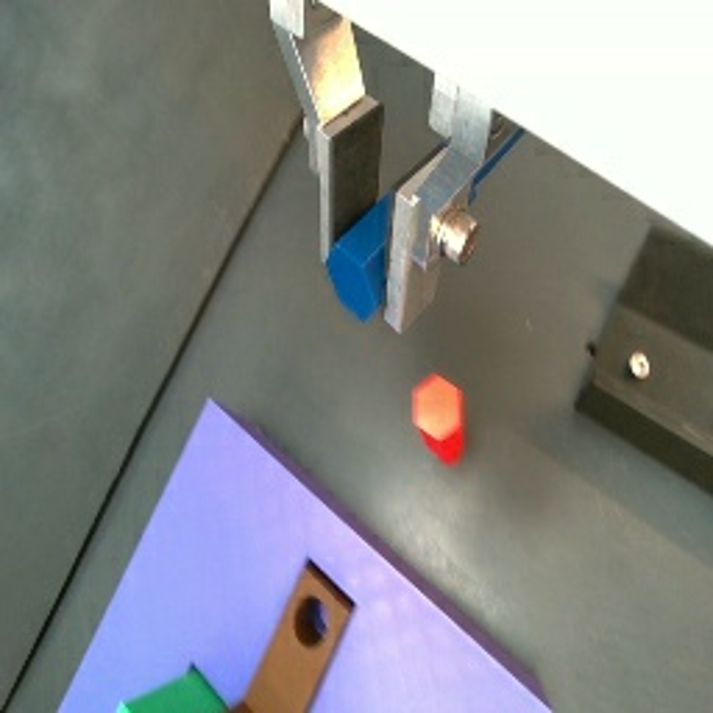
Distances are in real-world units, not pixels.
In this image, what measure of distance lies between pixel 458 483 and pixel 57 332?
296 mm

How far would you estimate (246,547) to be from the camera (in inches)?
10.05

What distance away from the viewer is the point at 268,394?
33.4 cm

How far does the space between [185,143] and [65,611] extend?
0.956 feet

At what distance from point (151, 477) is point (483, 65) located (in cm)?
34.4

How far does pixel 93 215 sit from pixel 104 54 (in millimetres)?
86

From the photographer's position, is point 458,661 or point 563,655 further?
point 563,655

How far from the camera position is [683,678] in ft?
0.763

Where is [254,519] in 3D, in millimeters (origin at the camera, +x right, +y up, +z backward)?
(-55, -71, -258)

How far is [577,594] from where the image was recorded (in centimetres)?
25.3

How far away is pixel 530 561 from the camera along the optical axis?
263 millimetres

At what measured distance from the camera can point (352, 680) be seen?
8.86 inches

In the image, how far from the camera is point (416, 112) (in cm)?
35.4

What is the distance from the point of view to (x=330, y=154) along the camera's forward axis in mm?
134

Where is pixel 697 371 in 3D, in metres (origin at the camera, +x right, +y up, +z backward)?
(0.207, -0.005, -0.255)

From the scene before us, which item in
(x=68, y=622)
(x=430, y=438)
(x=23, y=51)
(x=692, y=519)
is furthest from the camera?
(x=68, y=622)

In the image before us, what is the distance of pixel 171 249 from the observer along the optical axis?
0.344 meters

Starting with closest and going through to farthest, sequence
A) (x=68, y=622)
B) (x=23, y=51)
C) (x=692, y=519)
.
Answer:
(x=692, y=519), (x=23, y=51), (x=68, y=622)

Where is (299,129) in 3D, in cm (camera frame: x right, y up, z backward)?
(-4.3, 15.2, -38.3)

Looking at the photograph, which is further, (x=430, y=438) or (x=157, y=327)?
(x=157, y=327)

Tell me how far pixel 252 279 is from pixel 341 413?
0.386 ft

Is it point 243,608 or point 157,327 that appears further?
point 157,327

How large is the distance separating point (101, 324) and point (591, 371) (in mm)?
337
